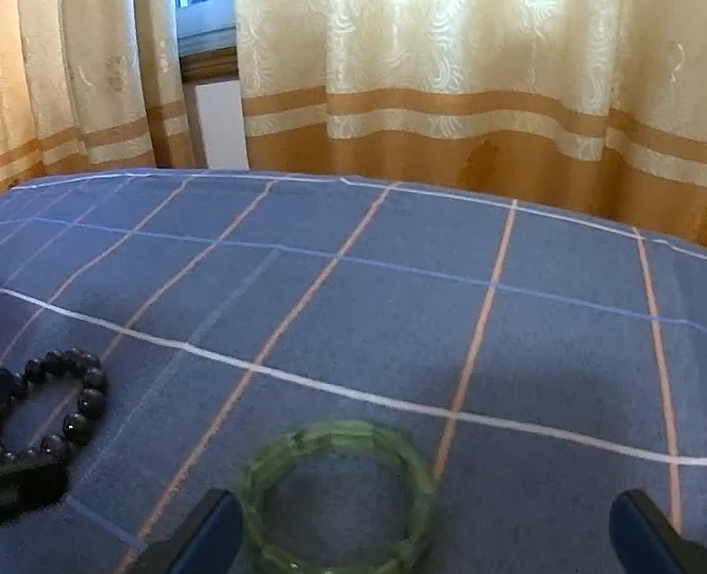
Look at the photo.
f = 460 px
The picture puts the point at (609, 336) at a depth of 7.8 inches.
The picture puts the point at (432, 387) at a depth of 7.1 inches.
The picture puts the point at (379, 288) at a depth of 9.5 inches.
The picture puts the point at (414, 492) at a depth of 5.4 inches.
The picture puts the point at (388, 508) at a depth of 5.5 inches.
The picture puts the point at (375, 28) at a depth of 22.2 inches.
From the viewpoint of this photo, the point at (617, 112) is 20.9 inches away.
